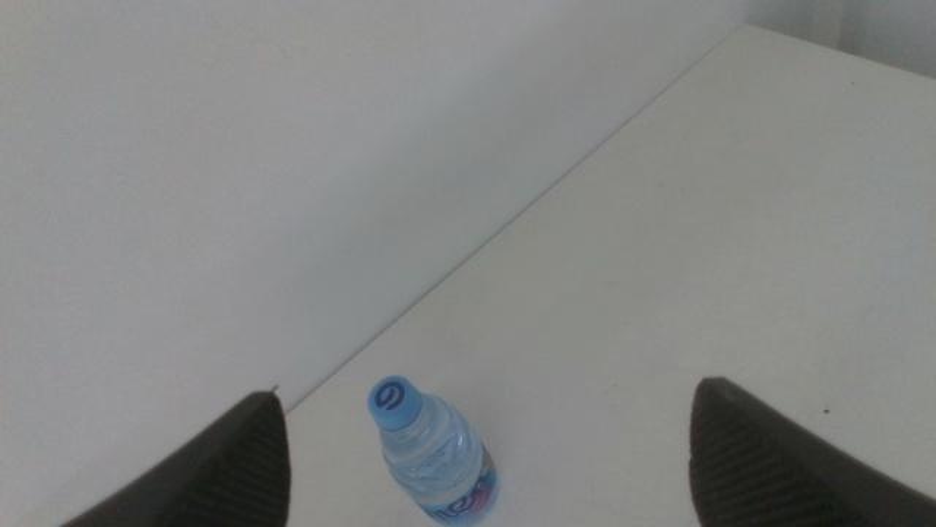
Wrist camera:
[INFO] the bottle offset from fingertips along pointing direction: 258 millimetres.
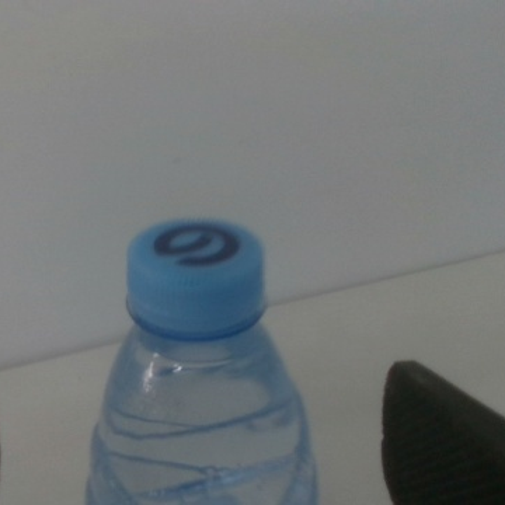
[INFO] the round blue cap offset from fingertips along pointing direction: 258 millimetres.
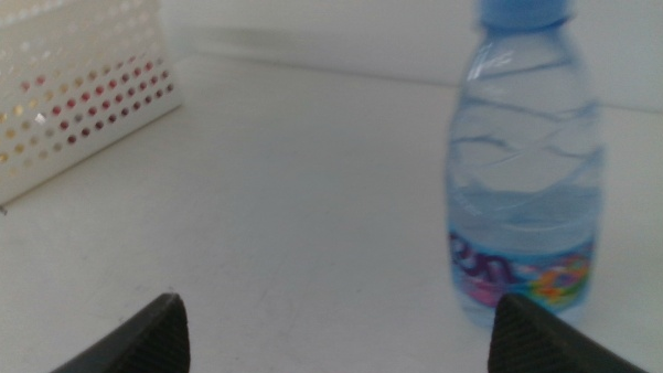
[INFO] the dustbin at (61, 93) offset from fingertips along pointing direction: 363 millimetres.
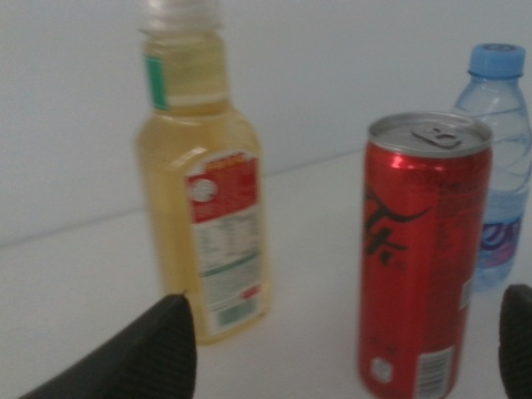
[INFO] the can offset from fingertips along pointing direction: 91 millimetres.
